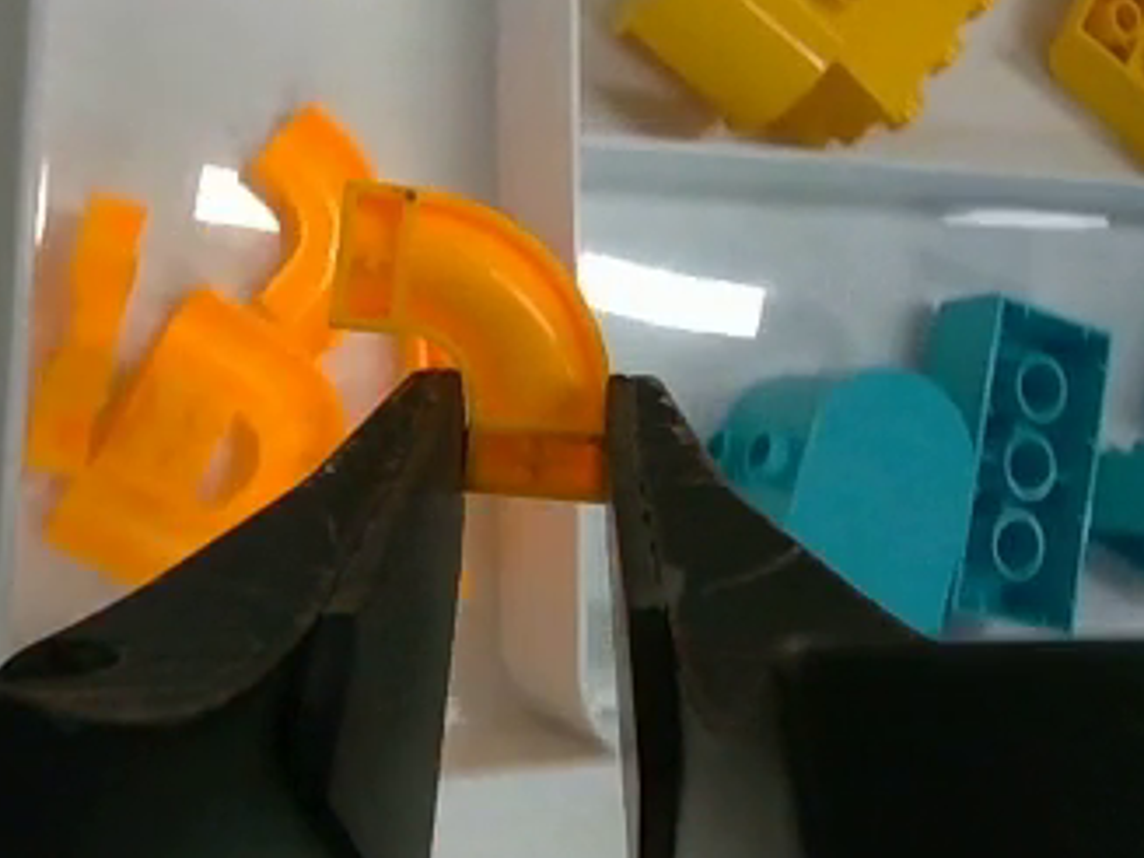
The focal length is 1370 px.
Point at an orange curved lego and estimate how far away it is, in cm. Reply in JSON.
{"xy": [302, 173], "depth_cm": 23.9}
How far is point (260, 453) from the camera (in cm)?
23.0
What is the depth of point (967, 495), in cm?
25.4
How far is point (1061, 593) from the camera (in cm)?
27.4
